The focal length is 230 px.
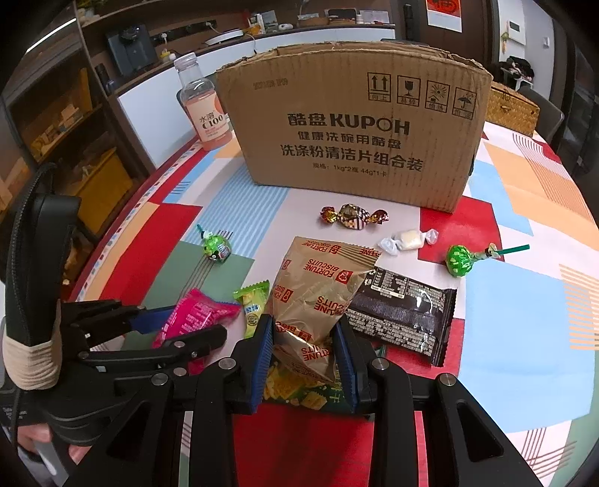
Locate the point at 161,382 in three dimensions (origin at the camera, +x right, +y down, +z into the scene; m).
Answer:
(-0.046, 0.040, 0.057)

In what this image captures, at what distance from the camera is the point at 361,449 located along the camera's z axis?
0.358 ft

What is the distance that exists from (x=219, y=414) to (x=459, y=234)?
0.764 feet

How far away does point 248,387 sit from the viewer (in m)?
0.064

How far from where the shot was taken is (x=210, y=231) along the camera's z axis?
0.243 meters

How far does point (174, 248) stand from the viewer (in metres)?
0.241

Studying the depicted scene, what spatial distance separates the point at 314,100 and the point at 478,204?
208 millimetres

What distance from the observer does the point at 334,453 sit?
0.362 ft

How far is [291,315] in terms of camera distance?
0.103m

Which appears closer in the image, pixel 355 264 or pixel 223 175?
pixel 355 264

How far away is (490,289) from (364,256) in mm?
149

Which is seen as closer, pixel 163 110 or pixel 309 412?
pixel 309 412

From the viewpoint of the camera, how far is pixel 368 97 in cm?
13.6

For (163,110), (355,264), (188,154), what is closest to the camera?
(355,264)

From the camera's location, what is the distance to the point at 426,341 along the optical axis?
0.431 feet

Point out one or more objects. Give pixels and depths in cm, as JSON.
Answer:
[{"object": "white candy", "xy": [408, 239], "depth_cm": 18.3}, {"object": "open cardboard box", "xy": [351, 139], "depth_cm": 17.5}, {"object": "black packet", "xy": [403, 310], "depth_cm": 14.5}, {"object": "green cracker packet", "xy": [296, 389], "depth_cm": 13.1}, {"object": "gold-wrapped candy", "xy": [353, 217], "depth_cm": 20.0}]

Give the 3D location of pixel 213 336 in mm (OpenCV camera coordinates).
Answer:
(-64, 56, 150)

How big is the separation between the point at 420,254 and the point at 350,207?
0.247ft
